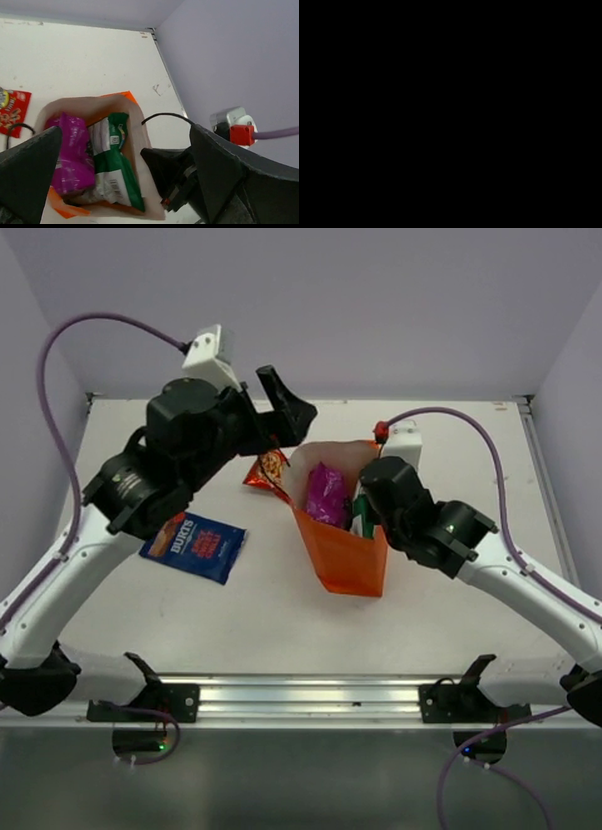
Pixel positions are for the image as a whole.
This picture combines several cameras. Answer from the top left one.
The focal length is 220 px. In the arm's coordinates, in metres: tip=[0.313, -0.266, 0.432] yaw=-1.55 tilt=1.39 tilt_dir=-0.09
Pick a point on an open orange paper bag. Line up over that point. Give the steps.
Open orange paper bag: at (96, 108)
Spot straight below the gripper: (26, 186)
Gap right in the image ≈ 0.057 m
Gap up in the image ≈ 0.113 m
Image right, in the arm's axes = (cos(yaw), sin(yaw)) = (cos(-1.55), sin(-1.55)) = (0.021, -1.000)
Image up, in the arm's axes = (-sin(yaw), cos(yaw)) = (1.000, 0.021)
Move = gap right · image right + gap up · image up = 0.057 · (0.021, -1.000) + 0.113 · (1.000, 0.021) = (0.114, -0.055) m
New position = tip + move = (0.313, -0.266) + (0.114, -0.055) = (0.427, -0.321) m
Length of the move = √(0.114² + (-0.055)²) = 0.127 m
Lined up before moving (within 0.02 m)? 0.127 ≥ 0.02, so no
